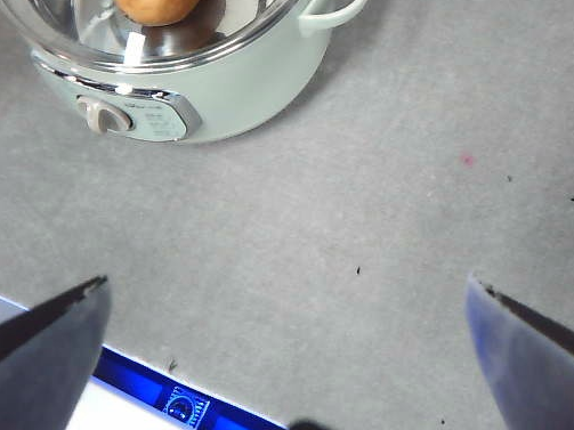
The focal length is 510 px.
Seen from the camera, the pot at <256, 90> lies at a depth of 378 mm.
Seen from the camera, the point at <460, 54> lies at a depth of 461 mm.
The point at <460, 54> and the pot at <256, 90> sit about 207 mm from each other.
